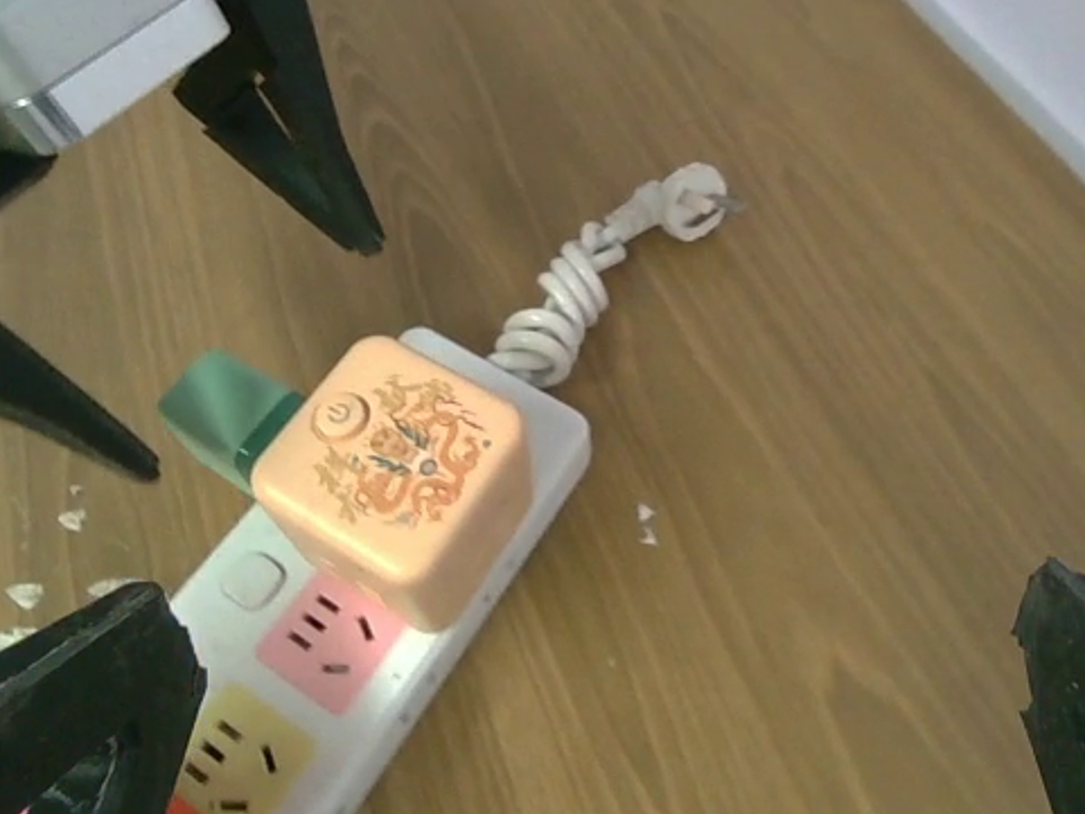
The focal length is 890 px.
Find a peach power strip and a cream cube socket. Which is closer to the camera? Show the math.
Peach power strip: at (321, 673), depth ~ 25.4 cm
Cream cube socket: at (398, 474), depth ~ 22.5 cm
Compare the depths: 22.5 < 25.4
Answer: cream cube socket
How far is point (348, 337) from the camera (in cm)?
35.2
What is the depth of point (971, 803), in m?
0.266
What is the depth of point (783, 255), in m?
0.380
